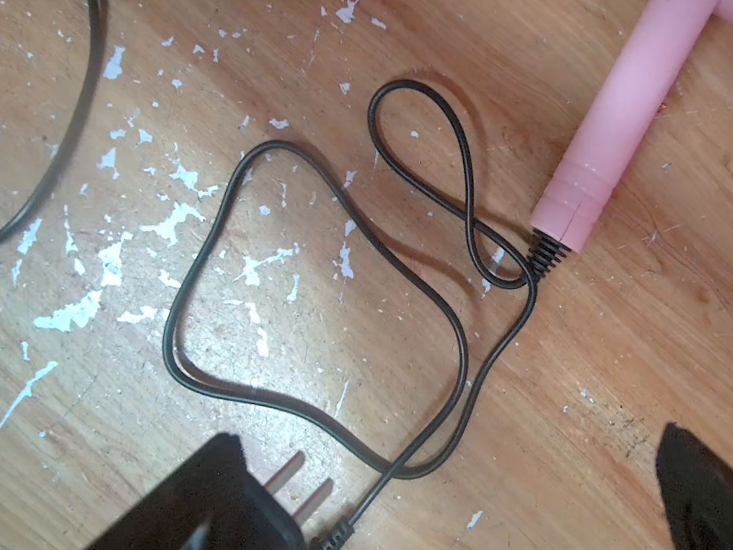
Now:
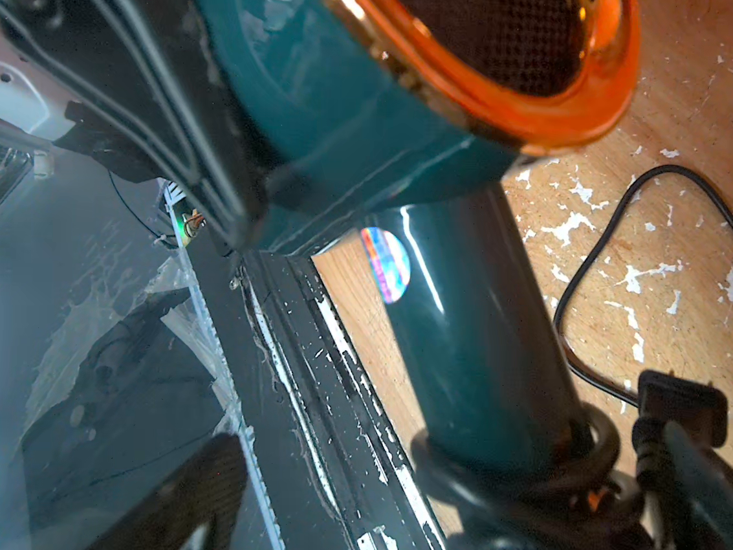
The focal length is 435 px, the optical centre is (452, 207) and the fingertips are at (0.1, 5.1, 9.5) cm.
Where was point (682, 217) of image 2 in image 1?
[295, 195]
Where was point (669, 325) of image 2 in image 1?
[290, 312]
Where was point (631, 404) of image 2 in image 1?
[260, 405]
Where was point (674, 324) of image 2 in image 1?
[295, 310]
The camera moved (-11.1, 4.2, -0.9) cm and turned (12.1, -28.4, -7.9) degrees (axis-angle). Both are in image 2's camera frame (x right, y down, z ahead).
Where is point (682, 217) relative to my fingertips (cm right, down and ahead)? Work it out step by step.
Same point in image 1: (295, 195)
Lens distortion: small
With the camera's turn undone = (295, 195) rotated by (-12.1, 28.4, 7.9) degrees = (514, 282)
Parallax in x = 514 - 682 = -168 px
Pixels from centre = 514 - 452 = 62 px
Depth = (focal length × move right - pixels from centre × move ahead) / parallax = (435 × (-11.1) - 62 × (-0.9)) / (-168) = (-4828.5 - (-55.8)) / (-168) = -4772.7 / (-168) = 28.4 cm
Right of the camera = (x - centre x) × depth / focal length = (682 - 452) × 28.4 / 435 = 15.0 cm
Down from the camera = (y - centre y) × depth / focal length = (217 - 207) × 28.4 / 435 = 0.7 cm
From the fingertips = (right, down, depth) - fingertips = (15.0, 0.7, 28.4) - (0.1, 5.1, 9.5) = (14.9, -4.4, 18.9) cm
Between the fingers? no
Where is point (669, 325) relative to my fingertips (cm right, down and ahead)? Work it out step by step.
Same point in image 1: (290, 312)
Lens distortion: small
With the camera's turn undone = (290, 312) rotated by (-12.1, 28.4, 7.9) degrees = (490, 398)
Parallax in x = 490 - 669 = -179 px
Pixels from centre = 490 - 452 = 38 px
Depth = (focal length × move right - pixels from centre × move ahead) / parallax = (435 × (-11.1) - 38 × (-0.9)) / (-179) = (-4828.5 - (-34.2)) / (-179) = -4794.3 / (-179) = 26.8 cm
Right of the camera ≈ 13.4 cm
Down from the camera ≈ 6.8 cm
From the fingertips = (right, down, depth) - fingertips = (13.4, 6.8, 26.8) - (0.1, 5.1, 9.5) = (13.3, 1.7, 17.3) cm
Between the fingers? no
